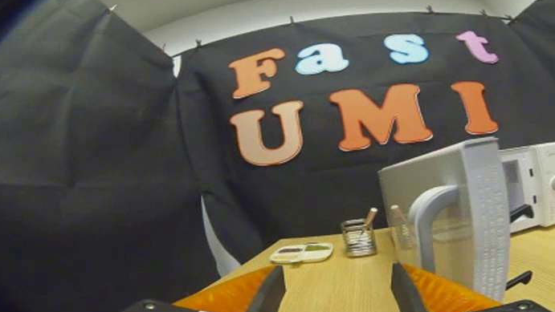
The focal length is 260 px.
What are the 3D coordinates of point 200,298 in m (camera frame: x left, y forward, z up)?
(0.041, 0.102, -0.076)

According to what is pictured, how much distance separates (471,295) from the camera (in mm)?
77

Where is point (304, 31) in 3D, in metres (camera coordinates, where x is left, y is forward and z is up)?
(-0.101, 1.149, 0.711)

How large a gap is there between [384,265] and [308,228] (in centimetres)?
54.5

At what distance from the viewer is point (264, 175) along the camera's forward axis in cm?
107.7

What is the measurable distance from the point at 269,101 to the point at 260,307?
1074mm

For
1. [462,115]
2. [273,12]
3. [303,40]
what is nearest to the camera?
[462,115]

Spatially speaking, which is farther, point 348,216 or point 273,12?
point 273,12

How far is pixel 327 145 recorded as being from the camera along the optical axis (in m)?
1.006

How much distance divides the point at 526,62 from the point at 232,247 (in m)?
1.694

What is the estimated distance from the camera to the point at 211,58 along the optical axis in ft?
4.125

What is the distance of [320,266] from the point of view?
57.7cm

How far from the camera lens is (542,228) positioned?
312mm

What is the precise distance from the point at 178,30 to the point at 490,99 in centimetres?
212.3

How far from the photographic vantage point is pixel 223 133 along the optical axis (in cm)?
118.0

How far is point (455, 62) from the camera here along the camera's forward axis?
85.4 cm

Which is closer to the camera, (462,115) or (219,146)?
(462,115)

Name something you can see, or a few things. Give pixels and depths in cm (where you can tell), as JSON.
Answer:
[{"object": "small plate", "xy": [302, 252], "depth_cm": 71.3}, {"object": "door", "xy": [471, 216]}]
